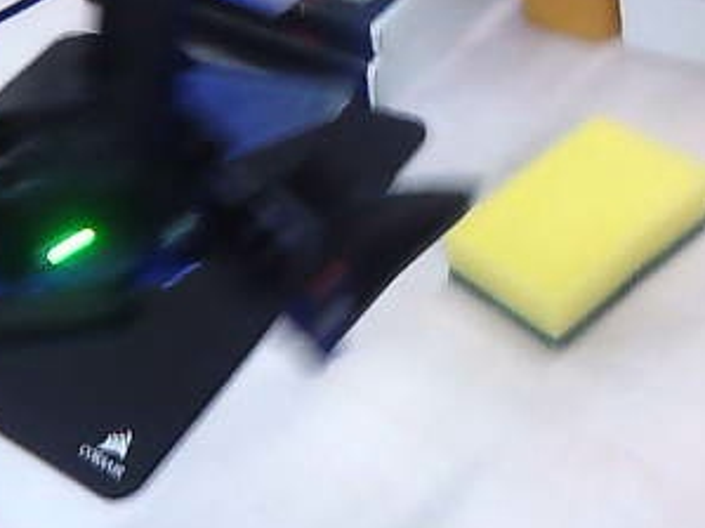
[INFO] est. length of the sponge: 10.6 cm
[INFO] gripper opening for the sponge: 7.5 cm
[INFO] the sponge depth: 47.3 cm
